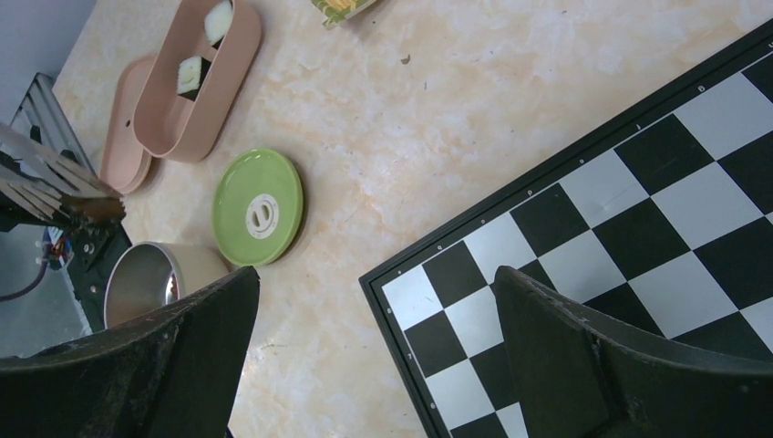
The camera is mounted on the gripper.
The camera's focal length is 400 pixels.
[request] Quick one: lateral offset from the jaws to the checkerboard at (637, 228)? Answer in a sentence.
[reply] I'd say 14.8 centimeters right.
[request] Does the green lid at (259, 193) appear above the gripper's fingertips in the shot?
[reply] Yes.
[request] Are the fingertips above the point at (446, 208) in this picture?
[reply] No.
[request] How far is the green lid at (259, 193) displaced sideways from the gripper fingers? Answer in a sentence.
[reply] That's 12.0 centimeters left.
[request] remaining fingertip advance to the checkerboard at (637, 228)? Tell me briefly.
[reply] About 6.1 centimeters, forward only.
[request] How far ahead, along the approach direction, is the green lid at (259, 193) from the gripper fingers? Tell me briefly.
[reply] Roughly 18.8 centimeters ahead of the tips.
